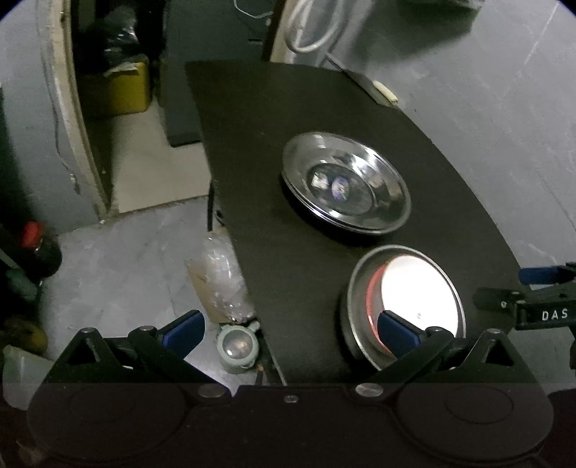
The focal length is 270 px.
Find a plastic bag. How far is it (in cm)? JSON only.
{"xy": [225, 278], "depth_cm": 63.6}
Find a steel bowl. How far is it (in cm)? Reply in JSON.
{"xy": [338, 178], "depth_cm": 32.4}
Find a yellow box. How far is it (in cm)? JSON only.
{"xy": [118, 93], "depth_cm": 119.5}
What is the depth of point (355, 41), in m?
0.61
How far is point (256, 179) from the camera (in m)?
0.30
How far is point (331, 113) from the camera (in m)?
0.44
